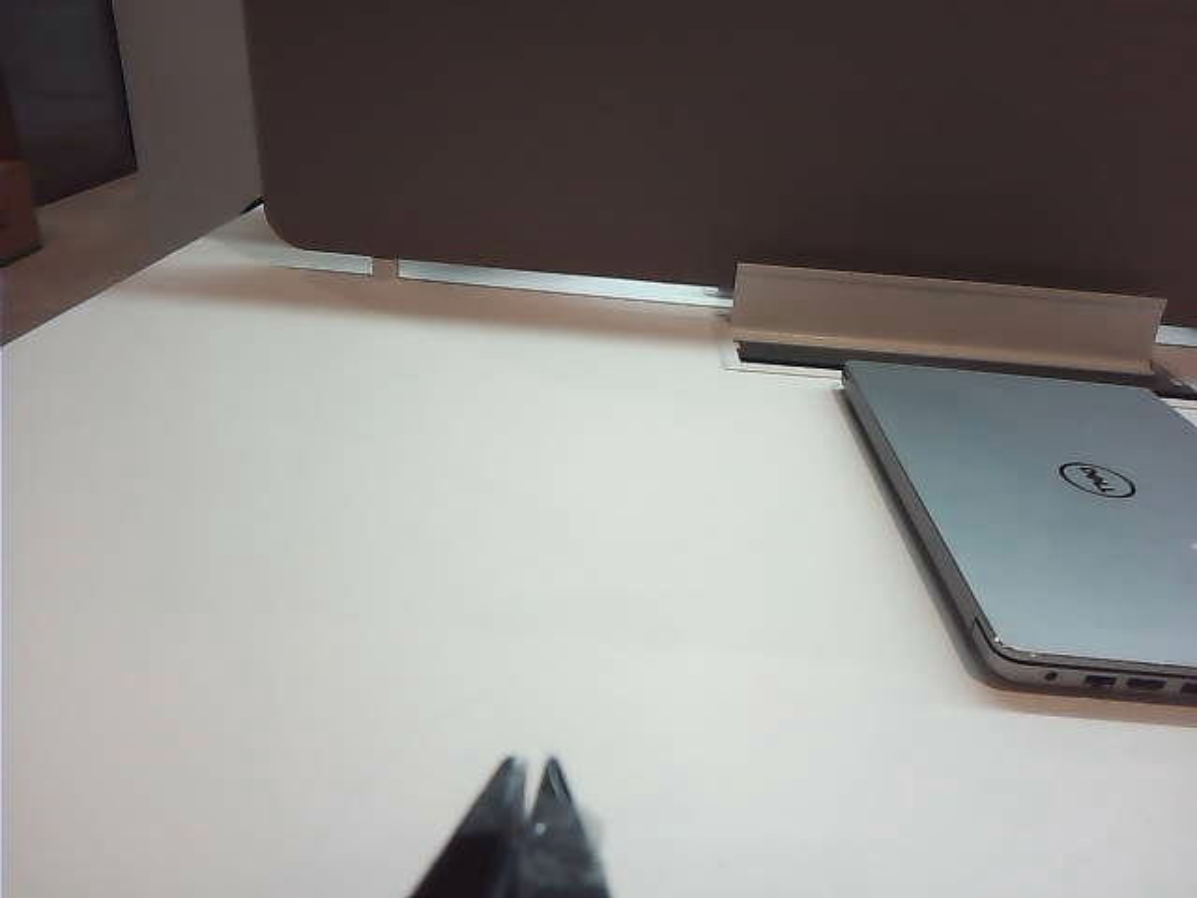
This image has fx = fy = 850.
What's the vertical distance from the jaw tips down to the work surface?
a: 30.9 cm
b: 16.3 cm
b

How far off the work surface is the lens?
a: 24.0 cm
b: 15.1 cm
a

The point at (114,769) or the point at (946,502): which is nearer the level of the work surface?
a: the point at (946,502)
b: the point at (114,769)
b

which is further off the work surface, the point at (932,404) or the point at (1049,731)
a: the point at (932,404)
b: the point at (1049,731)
a

